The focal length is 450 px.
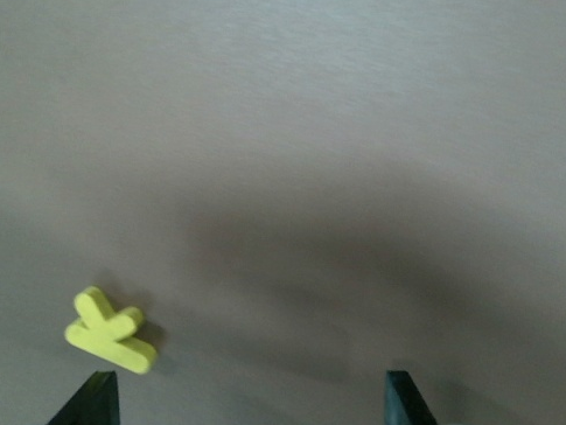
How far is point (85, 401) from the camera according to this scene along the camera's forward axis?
12.8cm

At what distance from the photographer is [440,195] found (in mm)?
151

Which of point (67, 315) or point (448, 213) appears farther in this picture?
point (67, 315)

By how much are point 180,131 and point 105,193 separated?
37mm

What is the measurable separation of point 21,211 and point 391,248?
0.449 feet

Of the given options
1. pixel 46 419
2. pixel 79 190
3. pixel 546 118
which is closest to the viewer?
pixel 546 118

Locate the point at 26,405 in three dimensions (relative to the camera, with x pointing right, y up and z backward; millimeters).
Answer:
(-107, -80, -186)

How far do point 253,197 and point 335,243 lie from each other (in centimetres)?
3.3

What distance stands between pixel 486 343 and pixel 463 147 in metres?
0.070

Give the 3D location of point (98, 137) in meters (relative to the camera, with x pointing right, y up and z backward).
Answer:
(-0.065, 0.027, -0.160)

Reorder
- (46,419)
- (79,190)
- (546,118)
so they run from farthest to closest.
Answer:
(46,419)
(79,190)
(546,118)

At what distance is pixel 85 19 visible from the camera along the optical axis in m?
0.152

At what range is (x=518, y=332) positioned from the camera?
0.158 meters

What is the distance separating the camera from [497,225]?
5.95 inches

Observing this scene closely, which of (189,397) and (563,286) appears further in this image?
(189,397)

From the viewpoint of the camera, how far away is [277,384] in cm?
17.2

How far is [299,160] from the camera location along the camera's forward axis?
154mm

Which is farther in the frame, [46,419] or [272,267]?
[46,419]

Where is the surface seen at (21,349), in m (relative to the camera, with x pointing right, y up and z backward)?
(-0.105, -0.055, -0.181)

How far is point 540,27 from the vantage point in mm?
138

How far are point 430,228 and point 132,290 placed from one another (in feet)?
0.363

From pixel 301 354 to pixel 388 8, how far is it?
0.123m

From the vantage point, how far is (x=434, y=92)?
14.5cm
